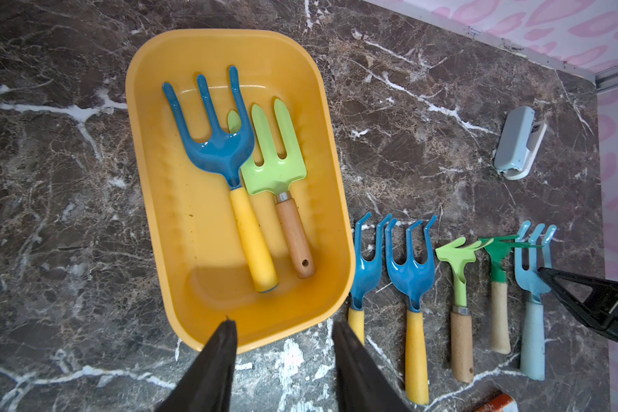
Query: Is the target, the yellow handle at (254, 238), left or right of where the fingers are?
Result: Hmm, left.
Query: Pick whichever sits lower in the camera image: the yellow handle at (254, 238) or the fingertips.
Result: The fingertips are lower in the camera image.
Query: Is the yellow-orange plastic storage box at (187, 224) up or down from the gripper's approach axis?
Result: The gripper should go down.
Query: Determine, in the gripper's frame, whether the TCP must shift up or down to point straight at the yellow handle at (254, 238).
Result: Move the gripper down.
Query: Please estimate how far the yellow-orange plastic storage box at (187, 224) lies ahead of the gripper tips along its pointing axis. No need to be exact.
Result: Roughly 14 centimeters ahead of the tips.
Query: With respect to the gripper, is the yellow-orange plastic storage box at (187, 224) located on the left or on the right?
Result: Should be left.
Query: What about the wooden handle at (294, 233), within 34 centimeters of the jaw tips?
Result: Yep
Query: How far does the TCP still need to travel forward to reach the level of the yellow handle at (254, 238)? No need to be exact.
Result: It's 13 centimeters.
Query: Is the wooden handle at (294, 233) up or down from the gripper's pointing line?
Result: Move down.
